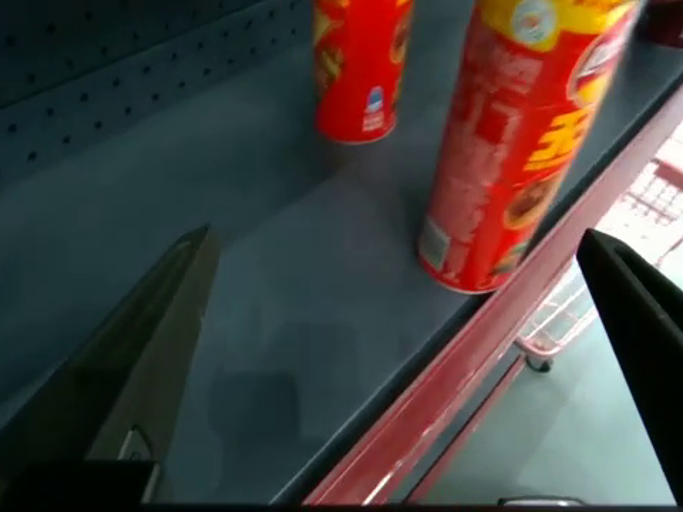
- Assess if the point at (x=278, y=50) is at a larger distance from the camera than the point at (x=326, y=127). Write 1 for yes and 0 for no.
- 1
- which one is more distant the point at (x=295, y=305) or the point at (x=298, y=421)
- the point at (x=295, y=305)
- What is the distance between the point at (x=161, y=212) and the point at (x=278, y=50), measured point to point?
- 0.215 meters
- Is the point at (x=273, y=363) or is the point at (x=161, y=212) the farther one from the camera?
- the point at (x=161, y=212)
